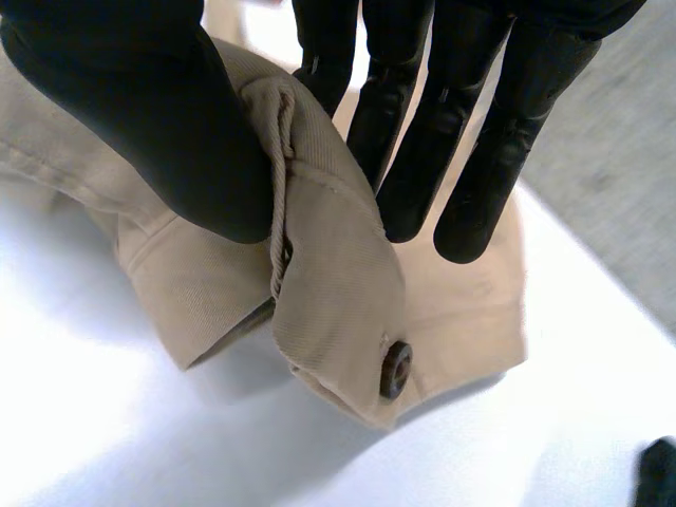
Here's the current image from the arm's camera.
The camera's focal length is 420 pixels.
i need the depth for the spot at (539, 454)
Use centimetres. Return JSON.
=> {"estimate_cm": 30.9}
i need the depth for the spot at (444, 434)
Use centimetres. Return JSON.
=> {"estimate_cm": 27.8}
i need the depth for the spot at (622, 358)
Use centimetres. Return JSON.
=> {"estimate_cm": 49.2}
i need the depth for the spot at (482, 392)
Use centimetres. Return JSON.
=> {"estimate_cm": 32.3}
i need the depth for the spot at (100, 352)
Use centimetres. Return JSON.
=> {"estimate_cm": 20.3}
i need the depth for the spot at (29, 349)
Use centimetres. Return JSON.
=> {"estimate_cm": 19.1}
